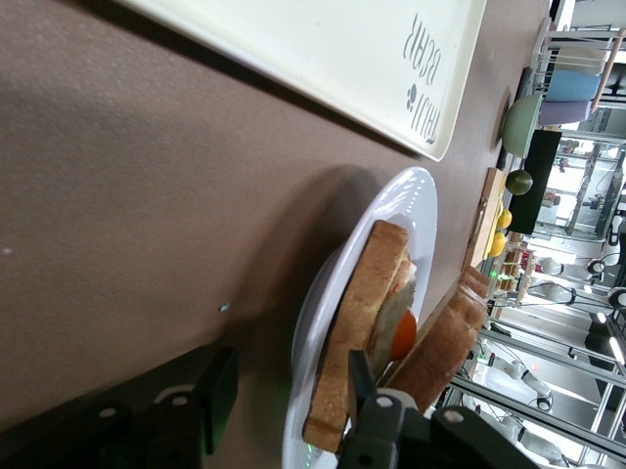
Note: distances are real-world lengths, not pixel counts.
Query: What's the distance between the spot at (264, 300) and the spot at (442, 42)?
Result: Around 10.3 in, point to point.
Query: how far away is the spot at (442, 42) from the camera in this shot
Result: I'd estimate 12.1 in.
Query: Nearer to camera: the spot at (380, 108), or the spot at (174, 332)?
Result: Should be the spot at (174, 332).
